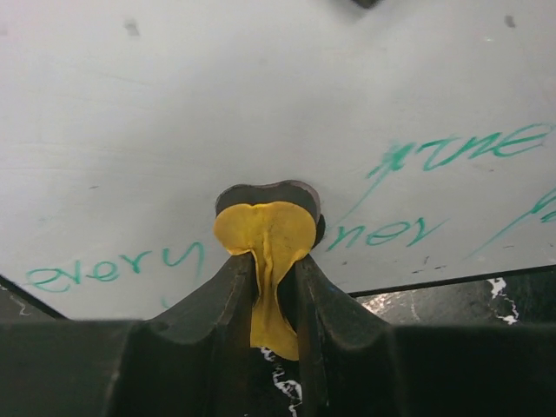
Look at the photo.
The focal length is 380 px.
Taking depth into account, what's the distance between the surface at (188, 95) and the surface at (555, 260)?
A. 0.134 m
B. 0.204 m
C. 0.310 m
B
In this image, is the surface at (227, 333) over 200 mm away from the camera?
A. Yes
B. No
B
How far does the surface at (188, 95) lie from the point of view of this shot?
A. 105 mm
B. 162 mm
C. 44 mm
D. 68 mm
A
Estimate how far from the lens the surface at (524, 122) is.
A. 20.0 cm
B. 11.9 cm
B
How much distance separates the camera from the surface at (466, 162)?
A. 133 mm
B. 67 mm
A
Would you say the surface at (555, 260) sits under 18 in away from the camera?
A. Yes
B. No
A
